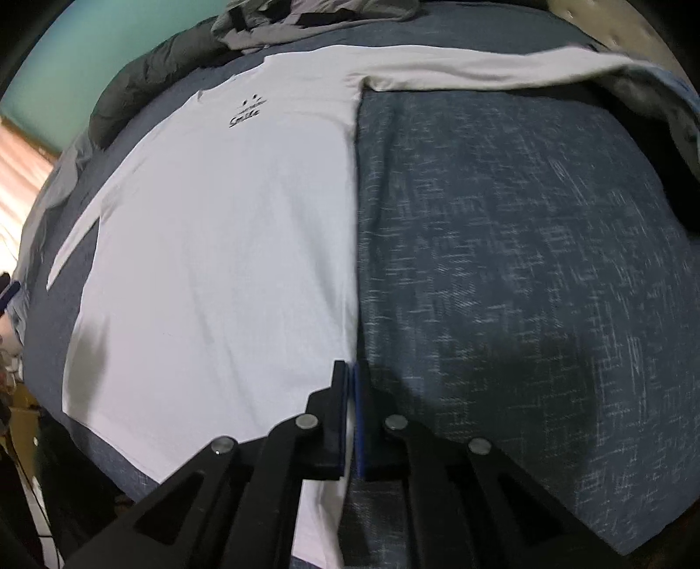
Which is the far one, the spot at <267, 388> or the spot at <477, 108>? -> The spot at <477, 108>
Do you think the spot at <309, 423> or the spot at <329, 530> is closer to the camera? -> The spot at <309, 423>
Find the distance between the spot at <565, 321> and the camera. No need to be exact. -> 0.11 metres
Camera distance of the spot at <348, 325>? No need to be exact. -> 0.15 metres
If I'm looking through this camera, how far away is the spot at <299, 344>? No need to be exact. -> 0.16 metres
